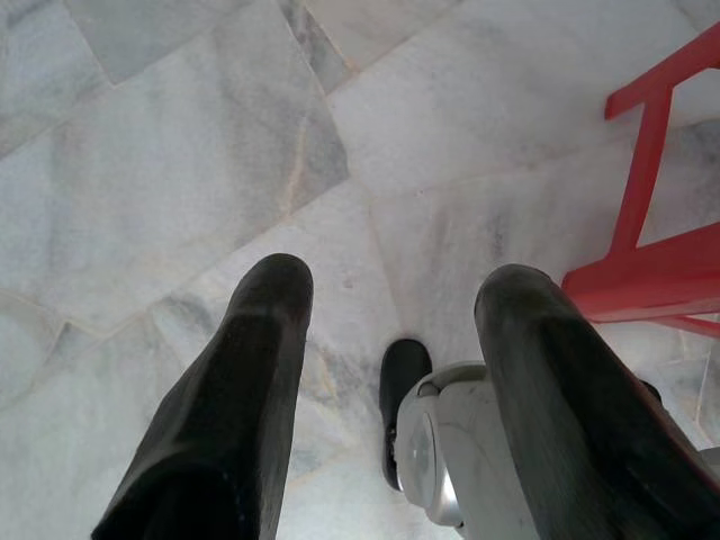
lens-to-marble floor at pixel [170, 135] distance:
69.8 cm.
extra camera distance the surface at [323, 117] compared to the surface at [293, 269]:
58.3 cm.
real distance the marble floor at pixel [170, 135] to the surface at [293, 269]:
69.2 cm.
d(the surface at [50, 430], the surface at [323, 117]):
61.2 cm.
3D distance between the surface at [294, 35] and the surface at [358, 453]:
62.9 cm.
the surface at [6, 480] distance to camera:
66.1 cm.
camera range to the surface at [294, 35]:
70.2 cm.
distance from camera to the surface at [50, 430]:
66.2 cm.
